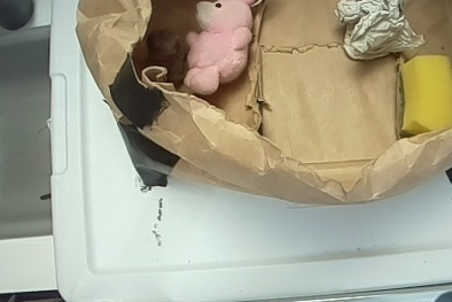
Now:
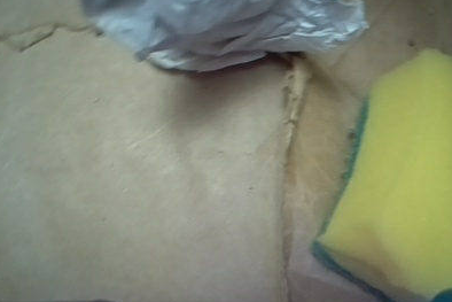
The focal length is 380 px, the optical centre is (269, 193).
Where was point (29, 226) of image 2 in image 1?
[308, 111]
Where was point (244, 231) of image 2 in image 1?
[381, 114]
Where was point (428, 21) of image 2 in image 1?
[450, 39]
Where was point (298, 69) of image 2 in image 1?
[401, 58]
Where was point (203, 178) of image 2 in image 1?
[367, 96]
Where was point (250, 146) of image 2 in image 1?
[383, 85]
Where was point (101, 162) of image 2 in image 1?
[332, 90]
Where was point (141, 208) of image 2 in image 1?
[346, 106]
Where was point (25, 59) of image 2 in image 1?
[304, 56]
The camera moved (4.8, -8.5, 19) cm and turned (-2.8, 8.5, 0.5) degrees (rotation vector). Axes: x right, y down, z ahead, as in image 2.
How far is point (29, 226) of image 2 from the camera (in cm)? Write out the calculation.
Same point in image 1: (308, 111)
Lens distortion: too large to triangulate
Depth by eye ≈ 9.5 cm
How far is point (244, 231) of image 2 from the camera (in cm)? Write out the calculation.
Same point in image 1: (381, 114)
Lens distortion: small
With the camera's turn undone = (381, 114) rotated by (2.8, -8.5, -0.5) degrees = (322, 97)
Parallax in y = 97 - 231 = -134 px
Pixels from centre = 97 - 193 = -96 px
Depth = (focal length × move down - pixels from centre × move ahead) / parallax = (380 × (-8.5) - (-96) × 19) / (-134) = (-3230 - (-1824)) / (-134) = -1406 / (-134) = 10.5 cm
